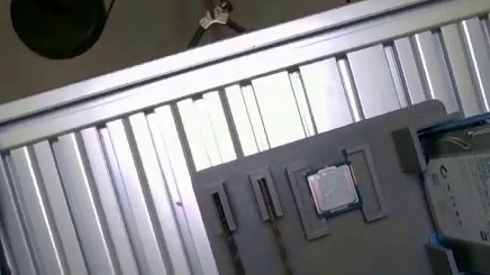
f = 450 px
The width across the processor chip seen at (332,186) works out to 3.4 centimetres.
